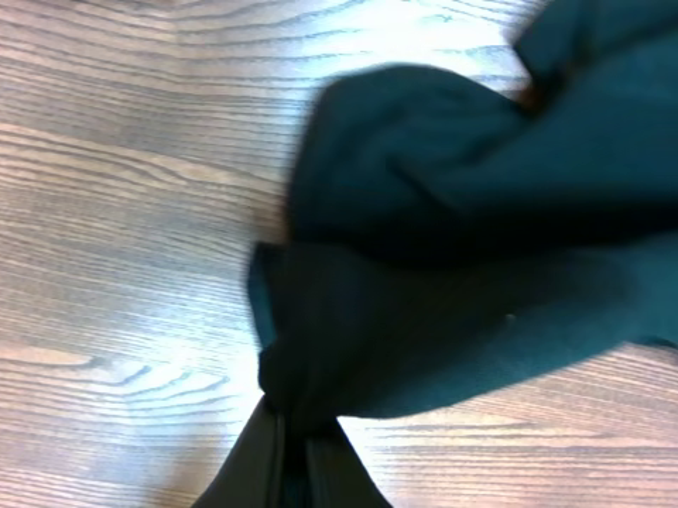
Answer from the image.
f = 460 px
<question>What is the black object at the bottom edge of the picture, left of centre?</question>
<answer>It looks like the jaws of the gripper, pinching the material.</answer>
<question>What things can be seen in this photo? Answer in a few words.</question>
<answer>Dark cloth, wooden surface, black gripper jaws</answer>
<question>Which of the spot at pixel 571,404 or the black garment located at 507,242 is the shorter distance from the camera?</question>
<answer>black garment located at 507,242</answer>
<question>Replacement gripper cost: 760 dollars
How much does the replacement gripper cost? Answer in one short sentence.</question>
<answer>The replacement gripper costs 760 dollars.</answer>
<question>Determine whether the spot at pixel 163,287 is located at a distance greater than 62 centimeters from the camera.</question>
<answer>no</answer>
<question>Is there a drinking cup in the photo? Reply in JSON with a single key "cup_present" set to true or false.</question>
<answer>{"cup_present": false}</answer>
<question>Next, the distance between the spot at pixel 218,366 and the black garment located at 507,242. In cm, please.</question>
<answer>23.9</answer>
